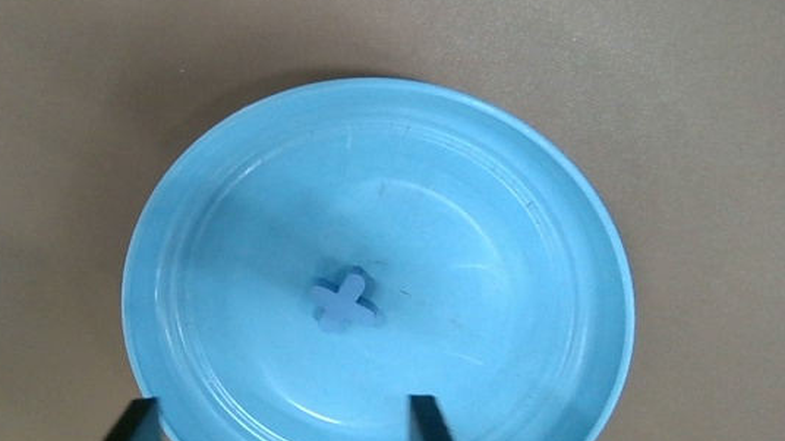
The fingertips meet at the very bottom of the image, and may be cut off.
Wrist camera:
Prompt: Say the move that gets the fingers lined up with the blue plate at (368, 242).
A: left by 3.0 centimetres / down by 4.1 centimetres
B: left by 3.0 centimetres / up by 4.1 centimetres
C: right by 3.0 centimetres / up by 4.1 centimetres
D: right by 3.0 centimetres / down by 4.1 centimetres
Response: C: right by 3.0 centimetres / up by 4.1 centimetres

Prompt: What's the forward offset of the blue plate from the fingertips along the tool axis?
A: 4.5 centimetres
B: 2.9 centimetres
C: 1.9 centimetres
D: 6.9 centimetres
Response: D: 6.9 centimetres

